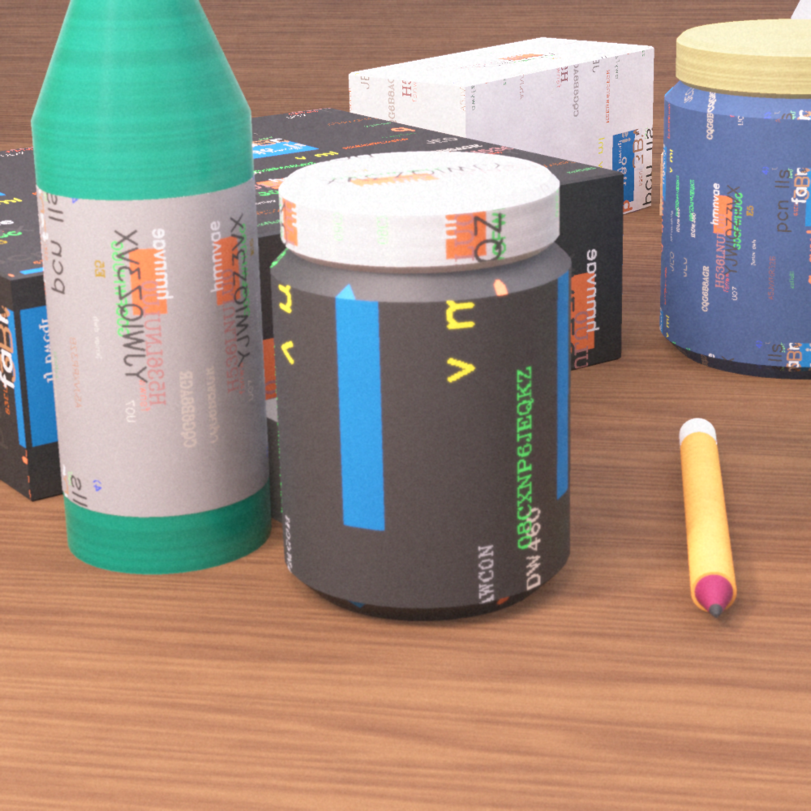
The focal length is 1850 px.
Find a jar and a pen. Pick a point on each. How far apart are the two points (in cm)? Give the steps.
Jar: at (423, 382), depth ≈ 39.5 cm
Pen: at (705, 519), depth ≈ 44.6 cm
Gap in the image plane ≈ 7.6 cm
Depth gap = 44.6 − 39.5 = 5.1 cm
Total distance = √(gap in the image plane² + depth gap²) = √(7.6² + 5.1²) = 9.2 cm
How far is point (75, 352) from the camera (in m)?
0.436
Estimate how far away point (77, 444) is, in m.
0.445
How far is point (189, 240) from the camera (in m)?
0.425
